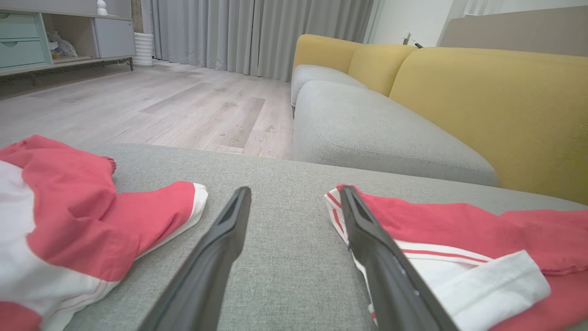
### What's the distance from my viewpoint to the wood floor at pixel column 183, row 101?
Depth: 1.734 metres.

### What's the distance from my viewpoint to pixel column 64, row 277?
Depth: 0.118 metres.

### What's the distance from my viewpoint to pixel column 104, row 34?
Depth: 1.842 metres.

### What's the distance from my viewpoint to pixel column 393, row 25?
Depth: 2.263 metres.

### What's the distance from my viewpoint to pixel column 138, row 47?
Depth: 2.439 metres.

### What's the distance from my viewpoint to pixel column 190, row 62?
Depth: 3.255 metres.

